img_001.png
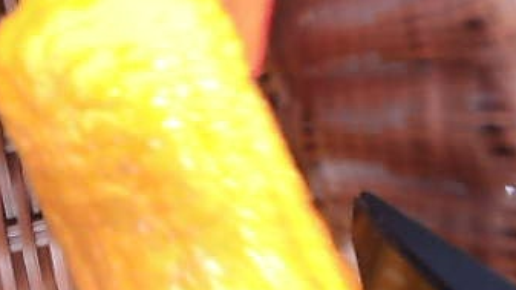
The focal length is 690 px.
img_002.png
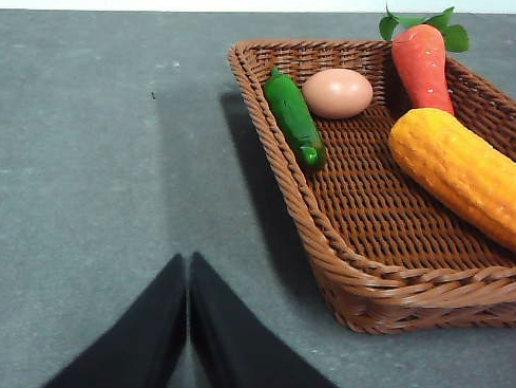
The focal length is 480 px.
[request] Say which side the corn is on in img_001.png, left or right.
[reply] Left.
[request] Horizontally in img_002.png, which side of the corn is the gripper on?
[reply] Left.
